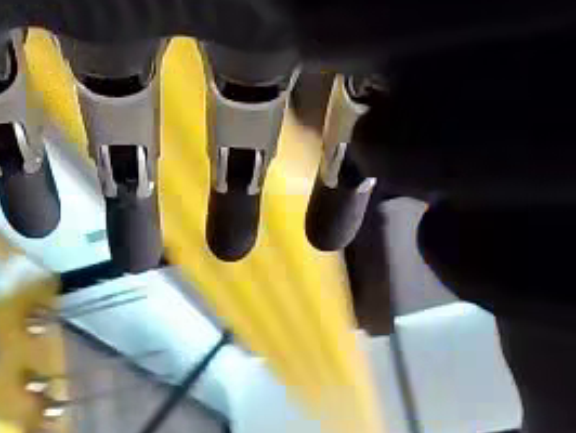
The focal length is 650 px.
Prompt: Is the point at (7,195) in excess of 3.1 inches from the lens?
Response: yes

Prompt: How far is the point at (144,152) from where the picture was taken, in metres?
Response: Its depth is about 0.147 metres.

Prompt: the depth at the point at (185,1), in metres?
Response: Its depth is about 0.073 metres.

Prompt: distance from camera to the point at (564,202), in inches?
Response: The depth is 2.5 inches.

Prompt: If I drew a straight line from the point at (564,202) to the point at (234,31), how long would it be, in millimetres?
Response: ~39 millimetres

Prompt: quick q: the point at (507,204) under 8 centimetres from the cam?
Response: yes

